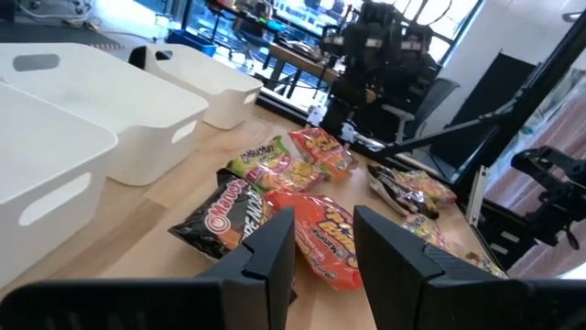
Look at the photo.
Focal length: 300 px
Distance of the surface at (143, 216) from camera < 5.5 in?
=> nope
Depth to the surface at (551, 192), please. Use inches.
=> 30.0 in
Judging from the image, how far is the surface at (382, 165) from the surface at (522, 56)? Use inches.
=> 157.6 in
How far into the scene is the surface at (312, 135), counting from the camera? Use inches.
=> 22.4 in
